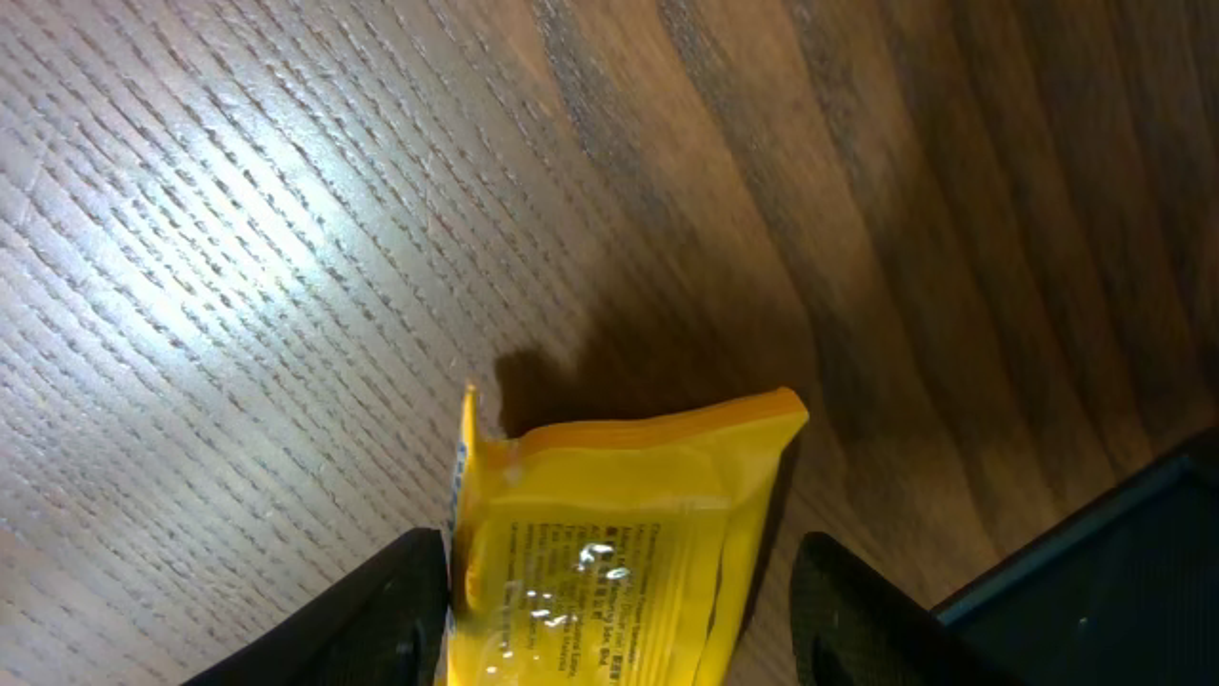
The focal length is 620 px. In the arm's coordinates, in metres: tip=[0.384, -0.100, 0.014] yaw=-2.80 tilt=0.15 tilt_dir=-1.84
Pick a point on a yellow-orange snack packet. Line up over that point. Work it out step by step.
Yellow-orange snack packet: pixel (612, 507)
Where the gripper would land: (606, 557)
Error right in the picture: about 0.002 m
Error up in the picture: about 0.008 m
Picture right, in the arm's axes = (cos(yaw), sin(yaw)) = (cos(-2.80), sin(-2.80)) = (-0.942, -0.335)
Picture up, in the arm's axes = (-sin(yaw), cos(yaw)) = (0.335, -0.942)
Move = error right * picture right + error up * picture up = 0.002 * (-0.942, -0.335) + 0.008 * (0.335, -0.942) = (0.001, -0.008) m
Goal = tip + move = (0.384, -0.100) + (0.001, -0.008) = (0.385, -0.108) m
Length of the move = sqrt(0.001^2 + (-0.008)^2) = 0.008 m
Lined up before the move (within 0.02 m)? 0.008 < 0.02, so yes
